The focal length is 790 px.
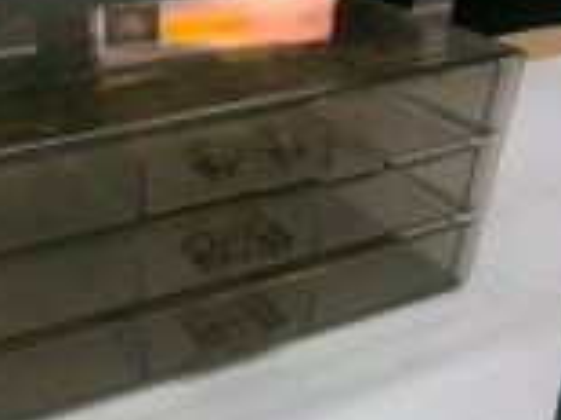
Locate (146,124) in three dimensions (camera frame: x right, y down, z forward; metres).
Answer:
(-0.041, -0.026, 0.238)

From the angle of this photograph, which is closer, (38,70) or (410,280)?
(38,70)

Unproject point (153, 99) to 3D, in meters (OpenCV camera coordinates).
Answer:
(-0.042, -0.036, 0.257)

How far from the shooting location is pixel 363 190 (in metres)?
0.300

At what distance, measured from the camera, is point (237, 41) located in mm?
315

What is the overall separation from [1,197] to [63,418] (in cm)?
8.9

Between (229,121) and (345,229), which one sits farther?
(345,229)

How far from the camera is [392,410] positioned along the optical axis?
0.945 feet

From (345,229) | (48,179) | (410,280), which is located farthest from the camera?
(410,280)

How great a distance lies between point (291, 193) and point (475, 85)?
0.267ft

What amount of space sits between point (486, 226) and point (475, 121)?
0.340 ft

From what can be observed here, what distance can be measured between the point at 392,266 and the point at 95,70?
140mm

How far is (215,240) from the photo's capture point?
0.270 meters

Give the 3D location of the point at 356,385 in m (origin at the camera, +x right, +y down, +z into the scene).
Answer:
(0.027, 0.065, 0.297)

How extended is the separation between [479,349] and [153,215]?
146 mm

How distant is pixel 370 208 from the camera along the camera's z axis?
0.307m

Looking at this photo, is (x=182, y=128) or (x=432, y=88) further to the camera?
(x=432, y=88)

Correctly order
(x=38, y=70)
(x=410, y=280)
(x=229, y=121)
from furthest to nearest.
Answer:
1. (x=410, y=280)
2. (x=38, y=70)
3. (x=229, y=121)

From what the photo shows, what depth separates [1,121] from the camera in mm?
234

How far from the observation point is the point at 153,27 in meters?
0.330

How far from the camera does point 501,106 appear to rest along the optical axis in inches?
12.62

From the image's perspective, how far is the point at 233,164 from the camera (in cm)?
26.1

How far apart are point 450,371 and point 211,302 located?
0.313ft
